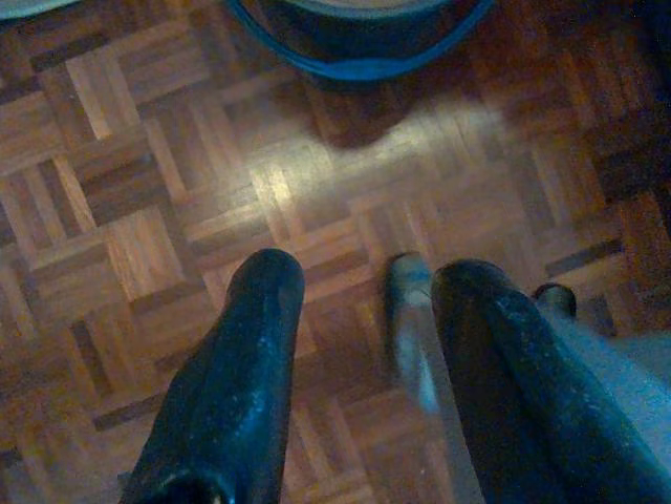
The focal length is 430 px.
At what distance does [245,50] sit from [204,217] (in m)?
0.254

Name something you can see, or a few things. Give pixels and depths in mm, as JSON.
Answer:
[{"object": "parquet floor", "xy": [147, 189], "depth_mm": 637}]

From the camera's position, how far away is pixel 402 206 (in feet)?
2.078

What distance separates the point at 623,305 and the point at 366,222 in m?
0.417

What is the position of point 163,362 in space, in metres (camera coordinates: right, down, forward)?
(-0.266, 0.167, 0.649)

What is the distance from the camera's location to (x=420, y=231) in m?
0.635

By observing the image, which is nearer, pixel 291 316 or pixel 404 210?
pixel 291 316

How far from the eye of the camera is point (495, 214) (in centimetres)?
63.3

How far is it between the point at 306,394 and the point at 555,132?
54.5cm

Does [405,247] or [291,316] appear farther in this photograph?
[405,247]

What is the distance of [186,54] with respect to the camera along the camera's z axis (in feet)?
2.039

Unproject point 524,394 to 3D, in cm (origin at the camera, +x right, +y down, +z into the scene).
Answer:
(2.7, 2.0, 6.1)

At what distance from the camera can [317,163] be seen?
24.92 inches

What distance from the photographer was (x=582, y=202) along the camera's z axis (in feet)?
2.080

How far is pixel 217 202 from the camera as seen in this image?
25.09 inches

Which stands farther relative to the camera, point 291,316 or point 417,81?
point 417,81

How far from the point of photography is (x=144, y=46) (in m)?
0.621

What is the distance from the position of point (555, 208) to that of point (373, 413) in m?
0.416
